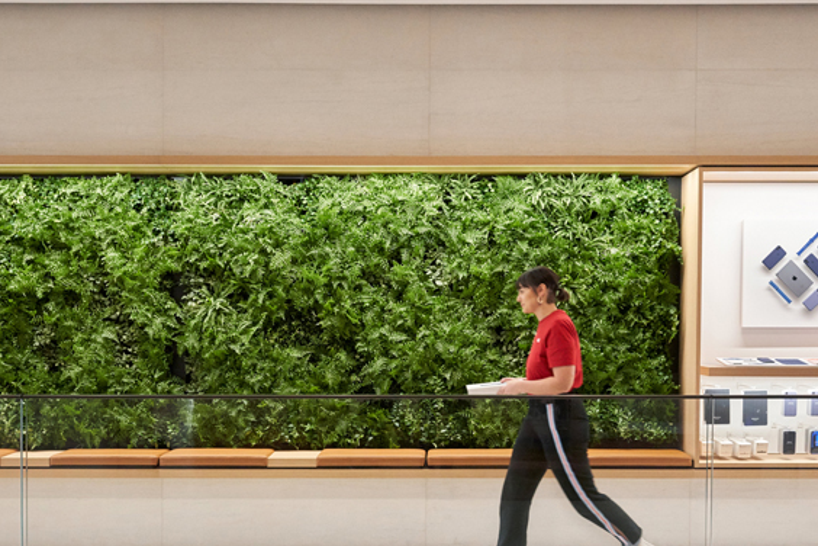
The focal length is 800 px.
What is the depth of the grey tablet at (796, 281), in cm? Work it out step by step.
Opposite edges: (782, 267), (806, 291)
Real span: about 23.8 cm
Span in pixels = sqrt((806 - 782)^2 + (291 - 267)^2) = 34 px
Depth = focal length * real span / span in pixels = 800 * 23.8 / 34 = 560.0 cm
